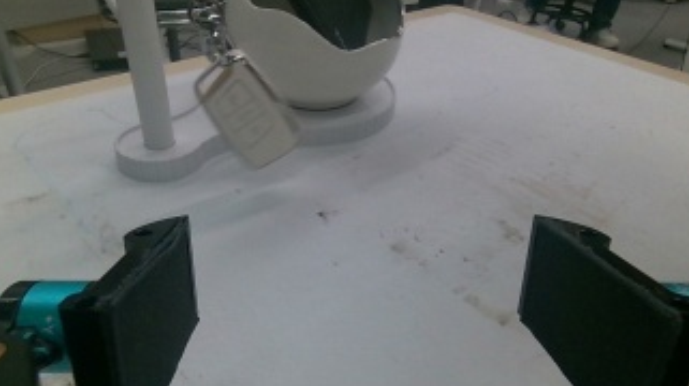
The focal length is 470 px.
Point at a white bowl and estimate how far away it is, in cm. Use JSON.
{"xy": [318, 73], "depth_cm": 32.8}
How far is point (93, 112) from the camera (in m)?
0.373
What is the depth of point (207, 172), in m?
0.318
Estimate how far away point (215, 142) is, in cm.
33.3
